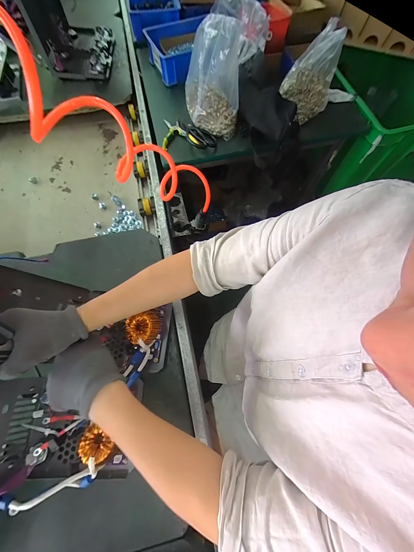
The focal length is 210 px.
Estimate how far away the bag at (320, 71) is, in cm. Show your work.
Opposite edges: (346, 27), (286, 99)
Physical span ~ 29.1 cm
Span in the image = sqrt((346 - 286)**2 + (99 - 27)**2) = 94 px
Distance = focal length * physical span / span in the image = 210 * 29.1 / 94 = 65.0 cm
